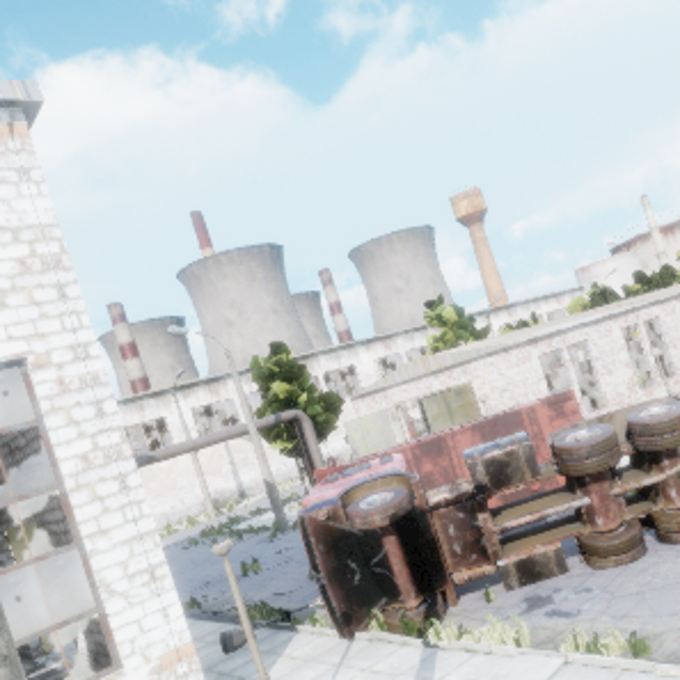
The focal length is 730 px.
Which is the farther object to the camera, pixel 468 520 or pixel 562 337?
pixel 562 337

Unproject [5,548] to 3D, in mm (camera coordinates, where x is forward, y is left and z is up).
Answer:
(22232, 9530, -6171)

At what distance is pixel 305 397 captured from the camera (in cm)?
4100

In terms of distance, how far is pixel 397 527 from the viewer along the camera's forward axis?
14.5 m

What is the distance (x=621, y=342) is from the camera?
1295 inches

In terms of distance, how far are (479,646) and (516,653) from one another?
871 mm

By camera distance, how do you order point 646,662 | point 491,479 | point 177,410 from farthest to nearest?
1. point 177,410
2. point 491,479
3. point 646,662

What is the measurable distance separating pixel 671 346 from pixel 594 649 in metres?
28.6

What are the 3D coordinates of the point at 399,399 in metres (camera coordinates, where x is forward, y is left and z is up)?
(35.98, -3.13, -3.08)

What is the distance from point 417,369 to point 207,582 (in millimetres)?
13435

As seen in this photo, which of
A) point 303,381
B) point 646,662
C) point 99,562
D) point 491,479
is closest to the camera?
point 646,662

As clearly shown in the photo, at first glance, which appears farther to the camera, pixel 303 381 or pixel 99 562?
pixel 303 381

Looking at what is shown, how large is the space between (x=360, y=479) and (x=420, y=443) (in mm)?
4280

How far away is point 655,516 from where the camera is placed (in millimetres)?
14082

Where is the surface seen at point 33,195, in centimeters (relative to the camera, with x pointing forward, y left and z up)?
(1290, 491, 228)

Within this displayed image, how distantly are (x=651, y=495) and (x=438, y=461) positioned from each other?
6.38 m

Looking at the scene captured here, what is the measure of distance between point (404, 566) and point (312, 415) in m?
27.3

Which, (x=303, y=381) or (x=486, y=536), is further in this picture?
(x=303, y=381)

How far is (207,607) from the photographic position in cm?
2290

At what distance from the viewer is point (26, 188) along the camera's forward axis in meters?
12.9

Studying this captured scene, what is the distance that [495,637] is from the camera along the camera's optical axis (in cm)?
1179

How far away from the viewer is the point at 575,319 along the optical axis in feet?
116

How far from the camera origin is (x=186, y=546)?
1584 inches
